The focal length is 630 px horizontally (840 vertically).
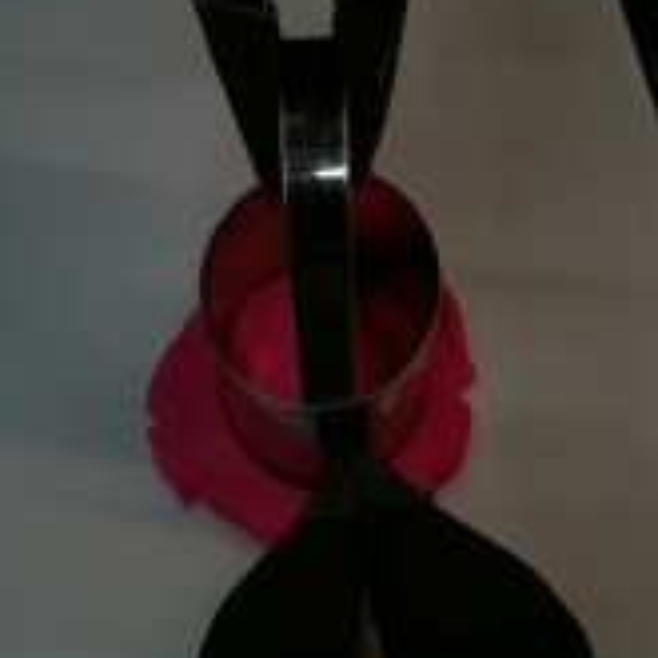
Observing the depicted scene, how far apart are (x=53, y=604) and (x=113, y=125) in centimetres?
12.0

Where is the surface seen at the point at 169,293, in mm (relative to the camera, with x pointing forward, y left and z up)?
(180, 45, 7)

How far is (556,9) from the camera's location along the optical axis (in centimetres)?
24.4

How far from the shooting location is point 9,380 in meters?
0.165

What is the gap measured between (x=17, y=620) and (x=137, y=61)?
147 millimetres

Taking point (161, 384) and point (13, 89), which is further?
point (13, 89)

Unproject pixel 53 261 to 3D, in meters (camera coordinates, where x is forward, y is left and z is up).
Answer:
(0.184, 0.080, 0.015)

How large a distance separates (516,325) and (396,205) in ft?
0.160

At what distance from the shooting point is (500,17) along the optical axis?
24.0 cm

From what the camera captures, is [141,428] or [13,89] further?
[13,89]

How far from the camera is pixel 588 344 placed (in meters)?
0.174

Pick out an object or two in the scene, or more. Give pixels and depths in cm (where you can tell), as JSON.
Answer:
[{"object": "flat pink dough disc", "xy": [213, 424], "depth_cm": 15.4}, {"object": "white cutting board", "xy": [628, 329], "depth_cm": 17.7}, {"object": "round metal cutter", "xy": [321, 321]}]

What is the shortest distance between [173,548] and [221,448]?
2.1cm

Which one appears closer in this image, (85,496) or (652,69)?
(85,496)

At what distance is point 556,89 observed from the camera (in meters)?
0.223

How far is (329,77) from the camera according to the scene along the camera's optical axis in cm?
12.6

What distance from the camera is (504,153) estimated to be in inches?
8.17

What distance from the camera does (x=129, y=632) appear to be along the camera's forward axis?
13.7 cm
